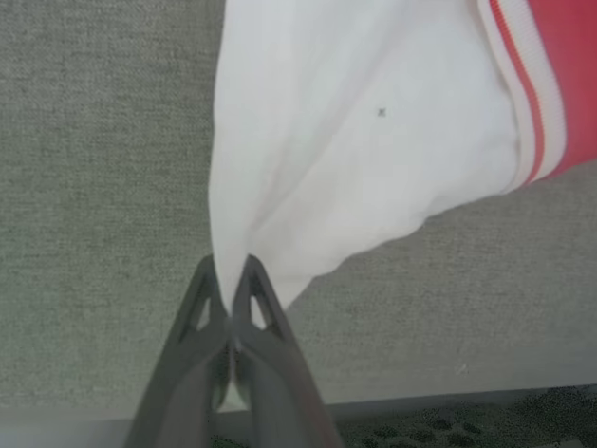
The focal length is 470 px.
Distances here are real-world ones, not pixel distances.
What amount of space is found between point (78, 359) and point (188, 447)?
0.11 m

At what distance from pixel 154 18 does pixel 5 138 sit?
5.6cm

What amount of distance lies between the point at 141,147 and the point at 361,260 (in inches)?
3.28

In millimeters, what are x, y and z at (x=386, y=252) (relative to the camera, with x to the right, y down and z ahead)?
(30, 10, 168)

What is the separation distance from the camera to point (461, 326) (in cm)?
19.0

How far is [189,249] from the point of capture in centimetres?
14.8

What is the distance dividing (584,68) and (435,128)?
55 mm

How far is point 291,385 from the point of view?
68mm

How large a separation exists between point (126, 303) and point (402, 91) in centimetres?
10.9

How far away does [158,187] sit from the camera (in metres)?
0.14

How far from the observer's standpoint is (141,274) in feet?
0.48

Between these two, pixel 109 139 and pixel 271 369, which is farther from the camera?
pixel 109 139

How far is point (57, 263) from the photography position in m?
0.14

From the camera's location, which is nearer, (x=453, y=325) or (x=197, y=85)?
(x=197, y=85)

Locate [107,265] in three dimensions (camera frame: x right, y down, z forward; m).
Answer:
(-0.061, 0.013, 0.143)

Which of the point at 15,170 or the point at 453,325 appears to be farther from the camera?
the point at 453,325

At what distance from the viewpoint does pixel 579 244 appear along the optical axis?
0.632ft

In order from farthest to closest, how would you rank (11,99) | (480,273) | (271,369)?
(480,273), (11,99), (271,369)

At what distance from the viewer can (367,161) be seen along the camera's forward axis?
0.455 ft

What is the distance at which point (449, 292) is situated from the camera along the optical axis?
0.18 meters

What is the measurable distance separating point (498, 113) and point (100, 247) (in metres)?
0.13

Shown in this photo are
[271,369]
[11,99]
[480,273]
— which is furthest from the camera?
[480,273]

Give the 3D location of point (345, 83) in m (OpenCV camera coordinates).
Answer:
(0.013, -0.040, 0.131)
